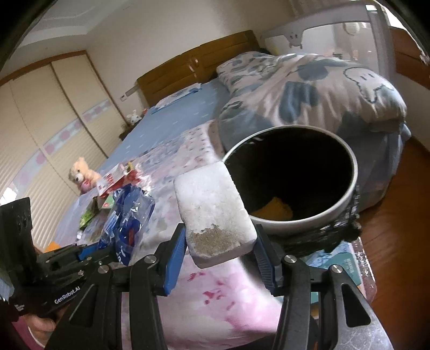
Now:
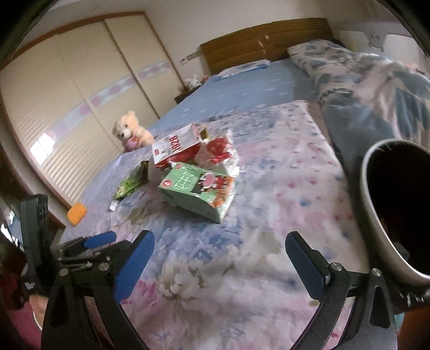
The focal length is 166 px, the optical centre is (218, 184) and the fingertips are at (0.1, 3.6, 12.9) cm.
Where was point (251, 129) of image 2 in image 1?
[163, 157]
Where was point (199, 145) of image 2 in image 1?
[124, 177]
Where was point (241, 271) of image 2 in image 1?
[147, 245]
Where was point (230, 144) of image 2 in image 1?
[139, 173]
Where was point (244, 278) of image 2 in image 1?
[150, 248]
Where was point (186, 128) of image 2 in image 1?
[116, 167]
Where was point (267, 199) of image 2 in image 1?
[163, 202]
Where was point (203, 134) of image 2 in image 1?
[128, 169]
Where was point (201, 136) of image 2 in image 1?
[127, 170]
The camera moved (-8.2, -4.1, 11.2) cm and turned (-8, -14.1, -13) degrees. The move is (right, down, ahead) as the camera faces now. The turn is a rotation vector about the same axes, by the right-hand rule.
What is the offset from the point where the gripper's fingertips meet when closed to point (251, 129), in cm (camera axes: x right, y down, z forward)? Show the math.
Match in image 1: (163, 157)
Lens distortion: too large to triangulate
Estimated depth ≈ 32.0 cm
Right of the camera ≈ 6.7 cm
Down from the camera ≈ -11.2 cm
Offset = (right, down, depth) - fingertips = (6.7, -11.2, 32.0) - (0.1, 3.6, 12.9) = (6.6, -14.8, 19.1) cm
Between the fingers? no
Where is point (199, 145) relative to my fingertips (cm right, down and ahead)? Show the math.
Match in image 1: (124, 177)
Lens distortion: too large to triangulate
Estimated depth ≈ 24.9 cm
Right of the camera ≈ -2.9 cm
Down from the camera ≈ -6.1 cm
Offset = (right, down, depth) - fingertips = (-2.9, -6.1, 24.9) - (0.1, 3.6, 12.9) = (-3.0, -9.7, 12.0) cm
Between the fingers? no
